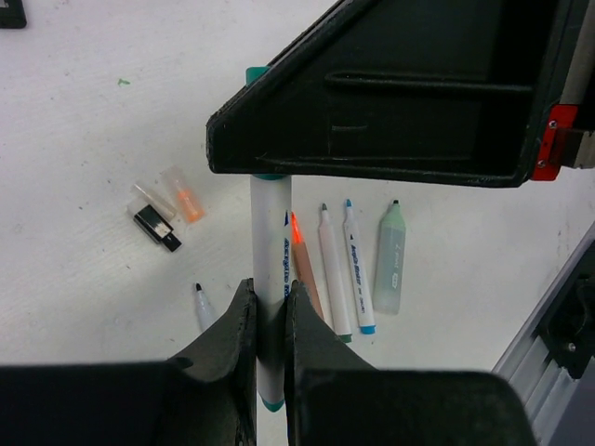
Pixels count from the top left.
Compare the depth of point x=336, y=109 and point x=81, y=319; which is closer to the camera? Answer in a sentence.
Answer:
That's point x=336, y=109.
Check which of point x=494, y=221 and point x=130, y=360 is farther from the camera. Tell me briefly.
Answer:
Point x=494, y=221, by depth.
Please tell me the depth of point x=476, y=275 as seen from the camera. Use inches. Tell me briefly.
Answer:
About 14.5 in.
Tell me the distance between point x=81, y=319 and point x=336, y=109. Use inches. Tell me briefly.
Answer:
Somewhere around 8.0 in.
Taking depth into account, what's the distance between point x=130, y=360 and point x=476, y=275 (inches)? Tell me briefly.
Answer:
Estimated: 12.6 in.
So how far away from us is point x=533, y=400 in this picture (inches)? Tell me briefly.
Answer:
14.1 in, roughly.
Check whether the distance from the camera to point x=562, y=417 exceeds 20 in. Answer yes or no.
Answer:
No.
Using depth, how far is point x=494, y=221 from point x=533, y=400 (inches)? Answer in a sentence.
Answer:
The distance is about 7.3 in.
